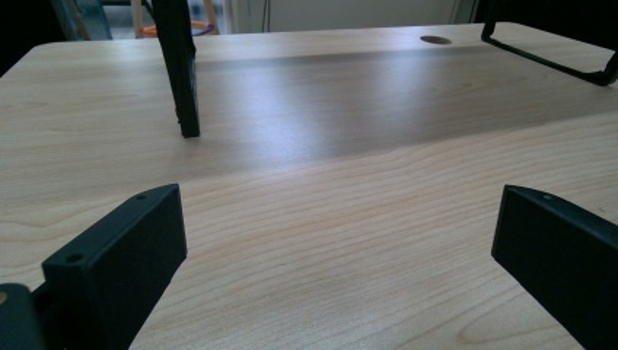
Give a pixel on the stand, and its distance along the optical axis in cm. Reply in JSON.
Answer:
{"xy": [178, 69], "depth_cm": 20.6}

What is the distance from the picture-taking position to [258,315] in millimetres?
139

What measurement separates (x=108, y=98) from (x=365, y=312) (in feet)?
1.004

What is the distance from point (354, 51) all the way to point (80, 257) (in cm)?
45.8

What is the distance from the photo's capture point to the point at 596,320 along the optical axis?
66mm

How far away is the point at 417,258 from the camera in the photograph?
0.550 ft

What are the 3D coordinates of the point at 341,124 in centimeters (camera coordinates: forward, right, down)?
(28.3, 3.0, -4.6)

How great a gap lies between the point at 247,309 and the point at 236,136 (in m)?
0.153

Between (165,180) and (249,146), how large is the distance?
0.220ft

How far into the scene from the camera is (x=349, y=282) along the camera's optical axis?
0.155m

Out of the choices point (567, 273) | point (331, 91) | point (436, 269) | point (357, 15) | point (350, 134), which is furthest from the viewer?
point (357, 15)

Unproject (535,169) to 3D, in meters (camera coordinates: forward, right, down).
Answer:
(0.239, 0.173, -0.005)

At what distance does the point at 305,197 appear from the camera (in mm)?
203

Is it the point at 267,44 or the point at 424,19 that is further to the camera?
the point at 424,19

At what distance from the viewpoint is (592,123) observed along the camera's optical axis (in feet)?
1.010

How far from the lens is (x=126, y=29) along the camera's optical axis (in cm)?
240.1

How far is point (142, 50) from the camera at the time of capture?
429mm

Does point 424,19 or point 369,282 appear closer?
point 369,282
